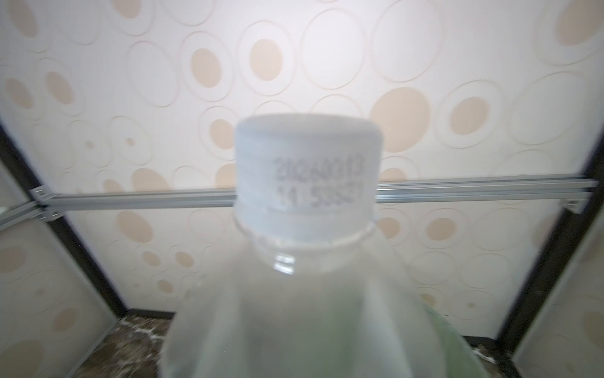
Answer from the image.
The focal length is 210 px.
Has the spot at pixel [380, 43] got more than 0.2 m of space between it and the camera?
yes
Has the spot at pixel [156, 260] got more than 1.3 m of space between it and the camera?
no
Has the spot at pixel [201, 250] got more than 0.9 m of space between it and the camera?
no
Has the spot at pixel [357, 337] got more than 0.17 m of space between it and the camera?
yes
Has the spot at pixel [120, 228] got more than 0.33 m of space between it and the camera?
yes
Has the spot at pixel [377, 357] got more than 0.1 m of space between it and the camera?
yes
